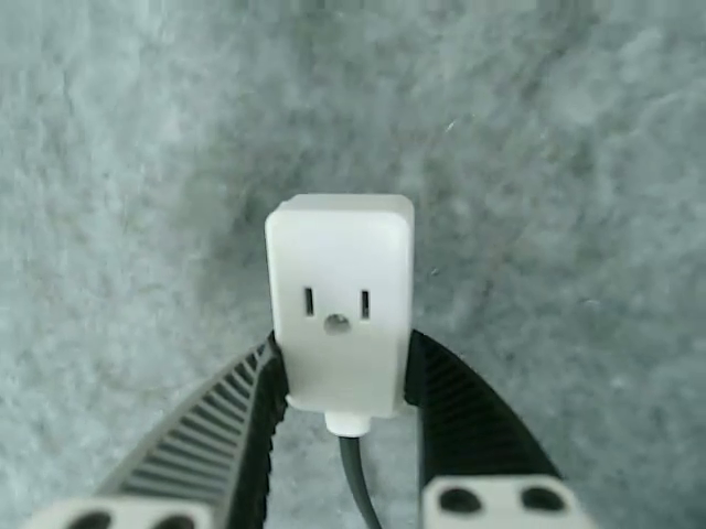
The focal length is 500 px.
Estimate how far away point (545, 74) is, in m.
0.128
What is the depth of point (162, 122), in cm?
16.7
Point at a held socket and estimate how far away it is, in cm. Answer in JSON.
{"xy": [341, 287], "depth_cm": 11.0}
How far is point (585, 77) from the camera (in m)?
0.125
